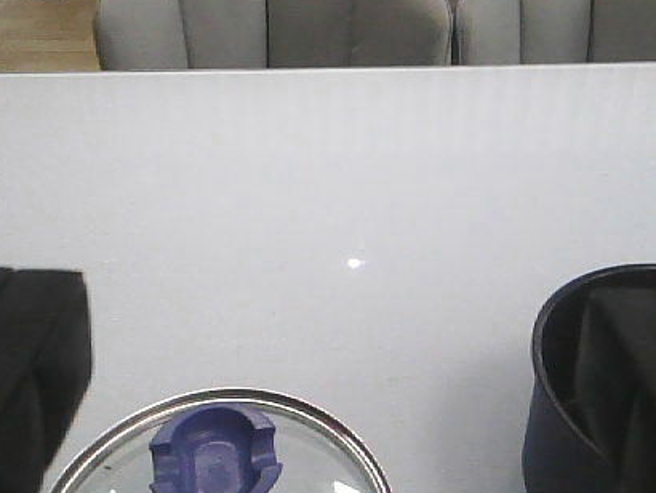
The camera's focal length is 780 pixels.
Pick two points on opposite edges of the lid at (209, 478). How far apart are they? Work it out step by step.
True span ~ 16.5 cm
Edge pixels: (60, 478), (384, 478)
Span in pixels = 384 - 60 = 324 px
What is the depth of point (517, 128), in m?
0.779
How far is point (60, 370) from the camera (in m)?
0.090
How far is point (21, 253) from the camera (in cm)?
57.7
